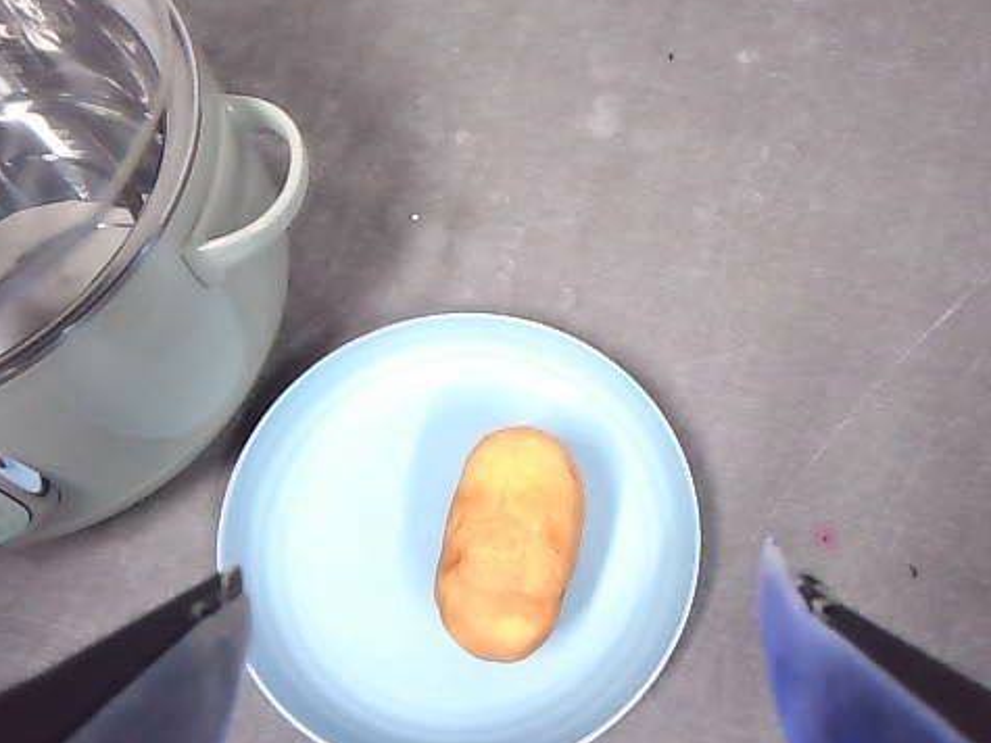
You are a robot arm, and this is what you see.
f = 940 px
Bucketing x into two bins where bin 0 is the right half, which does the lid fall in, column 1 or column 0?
column 1

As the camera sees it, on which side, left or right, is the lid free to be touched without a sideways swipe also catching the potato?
left

